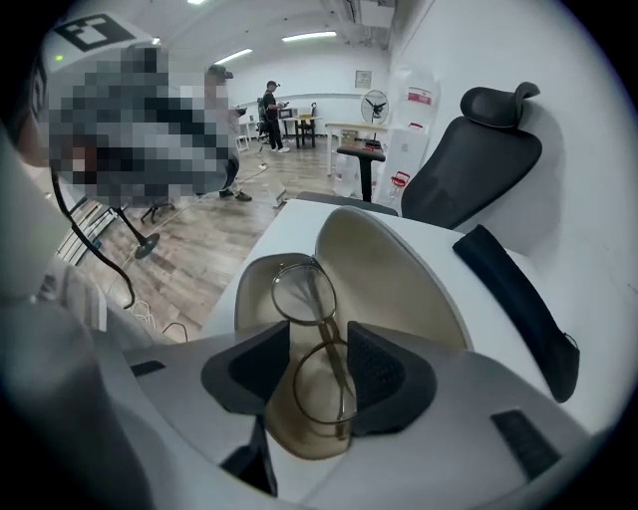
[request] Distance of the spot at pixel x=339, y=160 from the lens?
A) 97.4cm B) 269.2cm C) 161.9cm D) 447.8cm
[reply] C)
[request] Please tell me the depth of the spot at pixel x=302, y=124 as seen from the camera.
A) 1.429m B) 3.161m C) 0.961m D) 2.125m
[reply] B)
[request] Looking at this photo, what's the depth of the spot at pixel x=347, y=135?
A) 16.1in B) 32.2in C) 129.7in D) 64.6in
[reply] C)
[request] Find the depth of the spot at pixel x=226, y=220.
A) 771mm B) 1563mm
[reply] B)
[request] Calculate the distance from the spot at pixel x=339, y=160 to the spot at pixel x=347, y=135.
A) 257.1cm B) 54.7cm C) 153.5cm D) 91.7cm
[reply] A)
